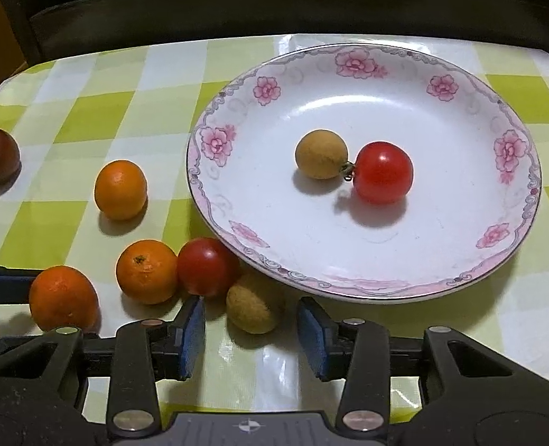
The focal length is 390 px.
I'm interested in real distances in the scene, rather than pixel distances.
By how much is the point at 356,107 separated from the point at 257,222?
104mm

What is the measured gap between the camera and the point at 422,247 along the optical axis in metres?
0.175

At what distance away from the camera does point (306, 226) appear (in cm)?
19.3

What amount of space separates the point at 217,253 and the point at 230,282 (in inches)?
0.55

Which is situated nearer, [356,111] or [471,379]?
[471,379]

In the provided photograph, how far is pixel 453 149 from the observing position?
0.207m

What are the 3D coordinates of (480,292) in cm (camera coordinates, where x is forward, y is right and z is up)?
(16.6, 9.7, -3.3)

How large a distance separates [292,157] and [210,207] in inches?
2.61

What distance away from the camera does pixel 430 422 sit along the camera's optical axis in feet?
0.179

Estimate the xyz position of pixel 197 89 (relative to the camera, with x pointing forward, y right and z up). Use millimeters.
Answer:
(275, -56, 99)

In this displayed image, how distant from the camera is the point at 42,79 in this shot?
314mm

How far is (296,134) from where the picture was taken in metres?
0.229

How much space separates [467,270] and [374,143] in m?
0.075

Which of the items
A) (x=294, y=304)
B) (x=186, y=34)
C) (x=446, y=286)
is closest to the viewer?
(x=446, y=286)

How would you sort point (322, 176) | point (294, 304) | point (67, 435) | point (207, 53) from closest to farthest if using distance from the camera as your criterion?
point (67, 435), point (294, 304), point (322, 176), point (207, 53)

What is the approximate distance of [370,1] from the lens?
0.911ft

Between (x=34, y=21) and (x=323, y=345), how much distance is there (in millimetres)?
423

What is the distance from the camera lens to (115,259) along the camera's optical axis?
7.81 inches

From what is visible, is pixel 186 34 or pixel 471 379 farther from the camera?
pixel 186 34

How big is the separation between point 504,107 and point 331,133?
10.6 cm

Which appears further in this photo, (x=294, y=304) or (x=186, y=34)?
(x=186, y=34)

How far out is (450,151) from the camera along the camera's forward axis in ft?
0.678

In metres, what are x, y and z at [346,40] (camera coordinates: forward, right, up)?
(0.286, 0.059, 0.145)
